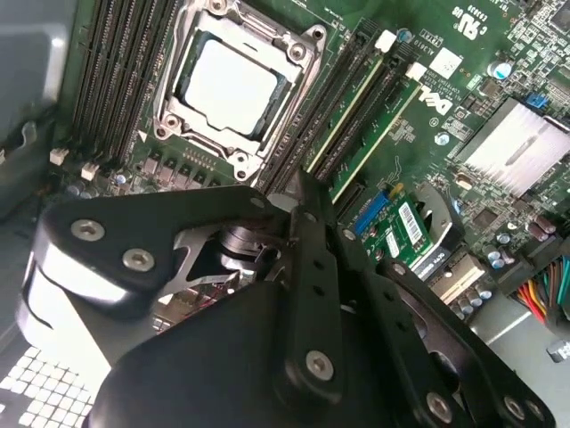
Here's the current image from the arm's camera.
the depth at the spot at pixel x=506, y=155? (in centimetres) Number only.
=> 19.9
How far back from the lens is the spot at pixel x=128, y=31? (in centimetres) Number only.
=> 19.0
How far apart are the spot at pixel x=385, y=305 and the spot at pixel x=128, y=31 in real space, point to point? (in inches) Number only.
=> 7.6
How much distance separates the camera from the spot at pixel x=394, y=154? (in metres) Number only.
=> 0.217
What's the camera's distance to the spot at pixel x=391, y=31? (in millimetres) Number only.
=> 182
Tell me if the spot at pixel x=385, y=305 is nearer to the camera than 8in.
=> Yes.
